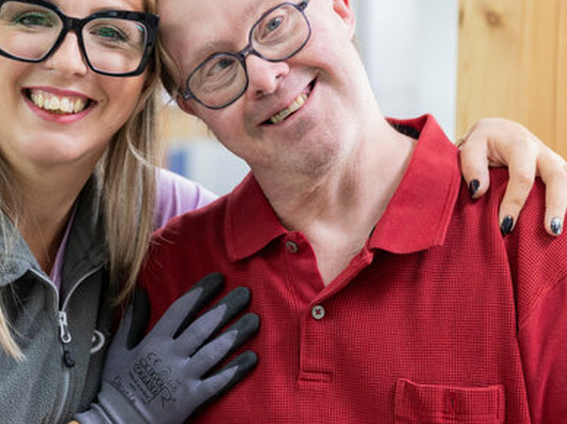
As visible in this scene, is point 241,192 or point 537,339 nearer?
point 537,339

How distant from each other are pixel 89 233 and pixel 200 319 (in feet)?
0.68

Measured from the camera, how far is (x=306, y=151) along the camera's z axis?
1396mm

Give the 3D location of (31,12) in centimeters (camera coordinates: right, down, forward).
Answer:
(-31, -25, 139)

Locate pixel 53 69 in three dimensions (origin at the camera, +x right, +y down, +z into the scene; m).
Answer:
(-0.28, -0.17, 1.37)

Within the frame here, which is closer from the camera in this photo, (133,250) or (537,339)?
(537,339)

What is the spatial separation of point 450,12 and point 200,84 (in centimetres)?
817

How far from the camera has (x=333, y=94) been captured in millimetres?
1405

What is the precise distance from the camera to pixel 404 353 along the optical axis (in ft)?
4.40

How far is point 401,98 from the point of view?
765cm

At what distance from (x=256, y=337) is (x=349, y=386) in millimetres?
139

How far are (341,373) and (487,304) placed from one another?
19cm

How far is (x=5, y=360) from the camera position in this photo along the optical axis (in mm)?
1324

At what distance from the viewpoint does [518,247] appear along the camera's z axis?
1320 mm

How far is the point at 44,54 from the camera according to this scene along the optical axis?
137cm

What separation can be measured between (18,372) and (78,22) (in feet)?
1.41

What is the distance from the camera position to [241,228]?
4.85 feet

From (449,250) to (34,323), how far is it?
1.67 feet

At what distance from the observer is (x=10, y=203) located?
143 cm

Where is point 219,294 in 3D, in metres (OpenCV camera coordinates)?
(-0.08, 0.11, 1.48)

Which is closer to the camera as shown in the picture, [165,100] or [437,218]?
[437,218]
